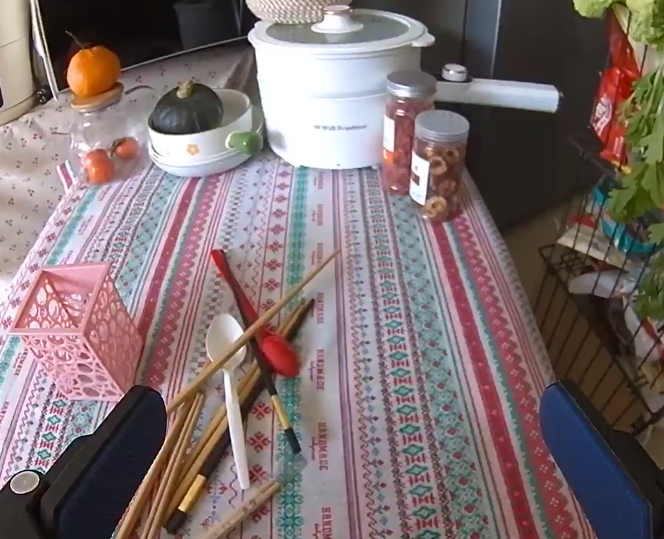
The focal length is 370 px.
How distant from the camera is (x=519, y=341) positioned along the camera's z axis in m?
0.37

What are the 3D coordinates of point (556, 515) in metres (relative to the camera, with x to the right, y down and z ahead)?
(0.158, 0.180, 0.253)

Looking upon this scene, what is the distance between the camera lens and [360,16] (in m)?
0.56

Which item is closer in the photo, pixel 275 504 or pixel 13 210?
pixel 275 504

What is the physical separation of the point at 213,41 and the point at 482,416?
72.9 cm

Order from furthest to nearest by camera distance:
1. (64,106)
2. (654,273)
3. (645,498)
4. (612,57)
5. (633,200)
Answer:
1. (64,106)
2. (612,57)
3. (654,273)
4. (633,200)
5. (645,498)

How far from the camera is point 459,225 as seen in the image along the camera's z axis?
510mm

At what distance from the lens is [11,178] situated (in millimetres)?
655

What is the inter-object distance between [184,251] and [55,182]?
1.484 feet

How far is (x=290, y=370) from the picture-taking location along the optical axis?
0.37 m

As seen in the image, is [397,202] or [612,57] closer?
[612,57]

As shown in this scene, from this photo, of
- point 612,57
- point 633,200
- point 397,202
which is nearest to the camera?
point 633,200

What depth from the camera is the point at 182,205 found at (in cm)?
55.0

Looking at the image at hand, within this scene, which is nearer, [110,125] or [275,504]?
[275,504]

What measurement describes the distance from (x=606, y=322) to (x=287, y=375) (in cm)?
42.4

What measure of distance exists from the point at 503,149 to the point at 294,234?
482 millimetres

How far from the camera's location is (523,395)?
1.092 feet

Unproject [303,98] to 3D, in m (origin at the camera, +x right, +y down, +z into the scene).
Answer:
(-0.036, -0.208, 0.510)

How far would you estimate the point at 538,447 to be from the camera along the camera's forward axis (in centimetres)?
29.7

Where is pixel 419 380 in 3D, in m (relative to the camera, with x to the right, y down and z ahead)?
(0.073, 0.094, 0.359)

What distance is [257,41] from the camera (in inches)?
19.75

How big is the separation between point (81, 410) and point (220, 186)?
34.8 centimetres

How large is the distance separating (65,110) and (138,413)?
785 millimetres
